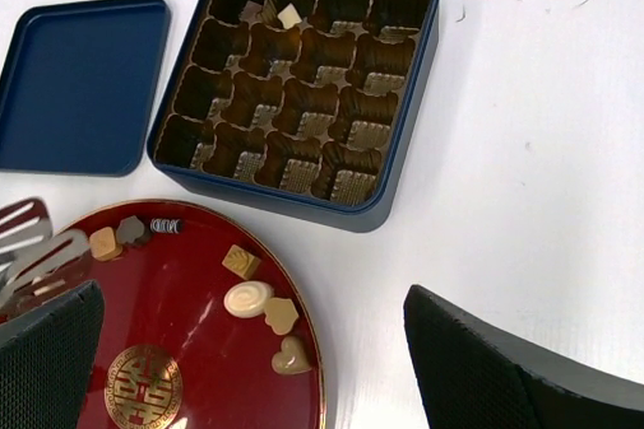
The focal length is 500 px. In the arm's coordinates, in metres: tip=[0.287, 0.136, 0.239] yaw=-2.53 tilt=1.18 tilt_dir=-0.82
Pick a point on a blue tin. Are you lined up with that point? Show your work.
Blue tin: at (291, 200)
Going straight down, the gripper lands at: (360, 346)
Error right in the picture ~ -0.034 m
Error up in the picture ~ 0.095 m
Picture right, in the arm's axes = (cos(yaw), sin(yaw)) = (cos(-2.53), sin(-2.53)) = (-0.819, -0.574)
Picture up, in the arm's axes = (-sin(yaw), cos(yaw)) = (0.574, -0.819)
Move = error right * picture right + error up * picture up = -0.034 * (-0.819, -0.574) + 0.095 * (0.574, -0.819) = (0.082, -0.058) m
Target = tip + move = (0.287, 0.136) + (0.082, -0.058) = (0.369, 0.078) m
Distance to move = sqrt(0.082**2 + (-0.058)**2) = 0.100 m
Lined up (within 0.02 m)? 0.100 >= 0.02, so no
